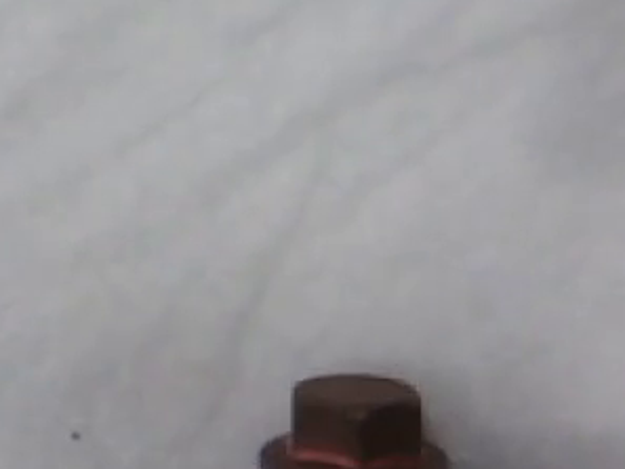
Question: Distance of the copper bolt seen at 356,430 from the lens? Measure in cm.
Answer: 10.2

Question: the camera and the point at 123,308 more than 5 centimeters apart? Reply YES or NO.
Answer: YES

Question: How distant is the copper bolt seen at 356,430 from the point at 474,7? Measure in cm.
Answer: 4.9

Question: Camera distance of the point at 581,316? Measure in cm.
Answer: 11.6

